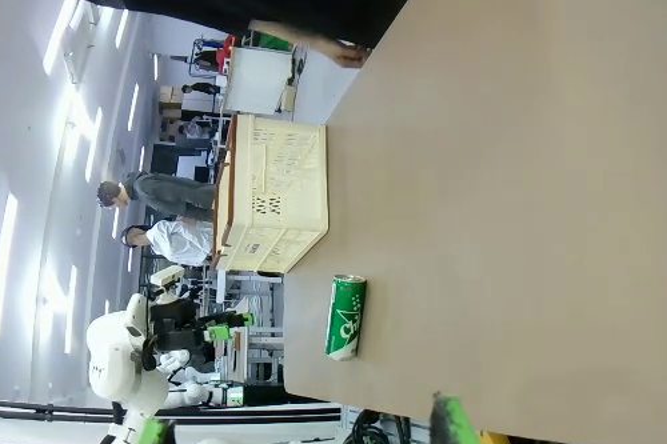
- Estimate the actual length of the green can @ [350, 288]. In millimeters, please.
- approximately 142 millimeters
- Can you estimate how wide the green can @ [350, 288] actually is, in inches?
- approximately 2.1 inches
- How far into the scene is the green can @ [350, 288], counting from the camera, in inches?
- approximately 30.1 inches
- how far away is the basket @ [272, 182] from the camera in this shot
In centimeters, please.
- approximately 93.9 centimeters
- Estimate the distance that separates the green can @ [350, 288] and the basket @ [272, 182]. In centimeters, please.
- approximately 30.7 centimeters
